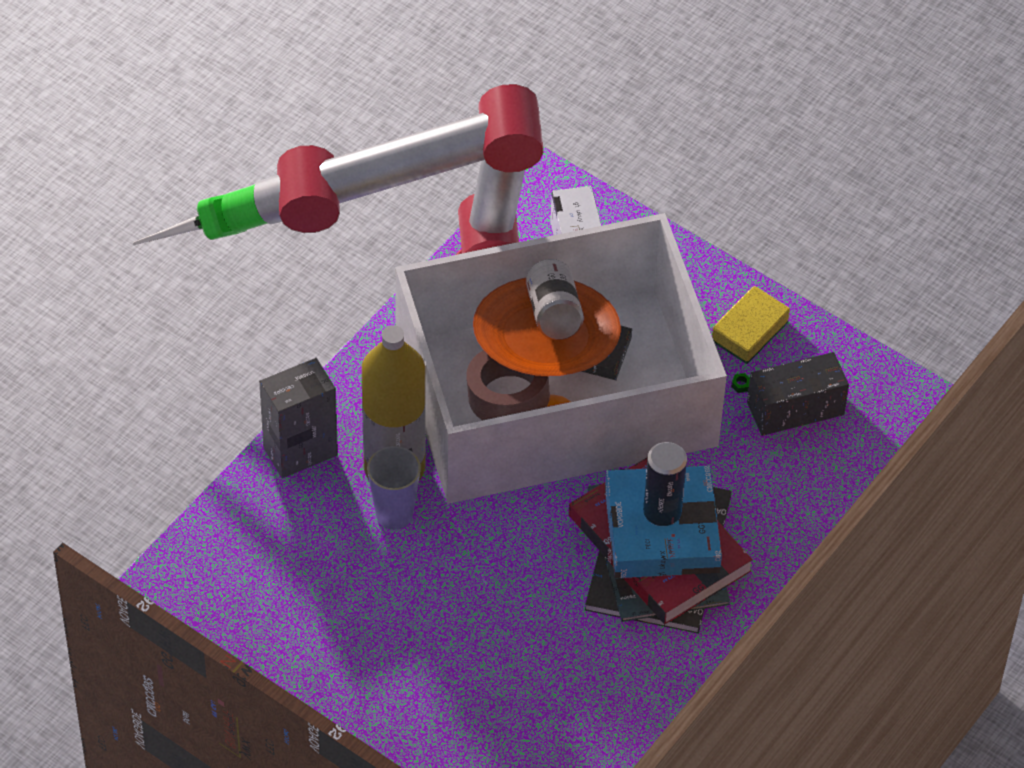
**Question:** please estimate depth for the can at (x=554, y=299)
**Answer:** ~5.01 meters.

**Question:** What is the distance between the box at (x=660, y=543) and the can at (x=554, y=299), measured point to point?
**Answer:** ~0.38 meters.

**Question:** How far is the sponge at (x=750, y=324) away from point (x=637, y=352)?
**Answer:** ~0.17 meters.

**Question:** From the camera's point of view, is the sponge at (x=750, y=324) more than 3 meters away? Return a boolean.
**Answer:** True

